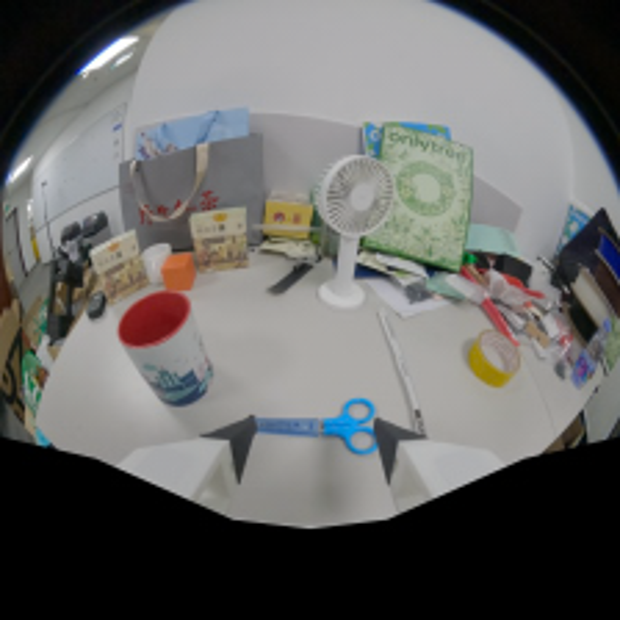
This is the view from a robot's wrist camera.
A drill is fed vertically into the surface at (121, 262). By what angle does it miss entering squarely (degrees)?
89
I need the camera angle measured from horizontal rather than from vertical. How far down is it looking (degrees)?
39
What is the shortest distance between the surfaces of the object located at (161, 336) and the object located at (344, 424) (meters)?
0.061
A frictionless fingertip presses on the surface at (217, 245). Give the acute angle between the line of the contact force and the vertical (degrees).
88
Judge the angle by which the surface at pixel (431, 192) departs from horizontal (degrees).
67
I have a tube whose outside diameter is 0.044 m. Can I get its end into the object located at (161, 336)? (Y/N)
Y.
